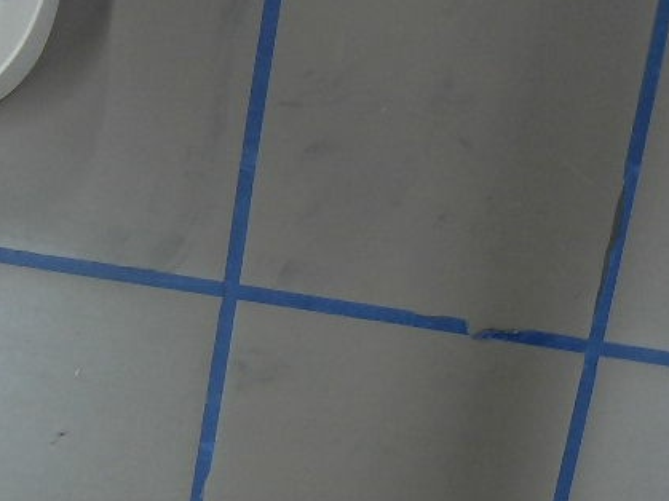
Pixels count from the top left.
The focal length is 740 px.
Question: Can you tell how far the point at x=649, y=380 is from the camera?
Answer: Approximately 484 millimetres.

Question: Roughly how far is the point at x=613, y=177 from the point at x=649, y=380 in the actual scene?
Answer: Approximately 133 millimetres.

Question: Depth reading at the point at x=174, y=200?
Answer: Approximately 454 millimetres.

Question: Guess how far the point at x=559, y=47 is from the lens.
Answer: Approximately 463 millimetres.

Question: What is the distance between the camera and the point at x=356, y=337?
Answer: Approximately 467 millimetres.

